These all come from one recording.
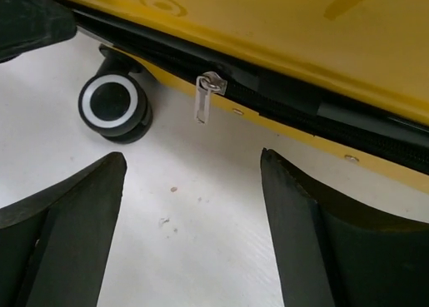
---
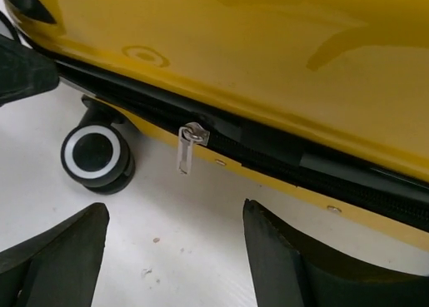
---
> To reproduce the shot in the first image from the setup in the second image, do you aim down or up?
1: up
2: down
2: down
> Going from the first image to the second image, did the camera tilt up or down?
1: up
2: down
1: up
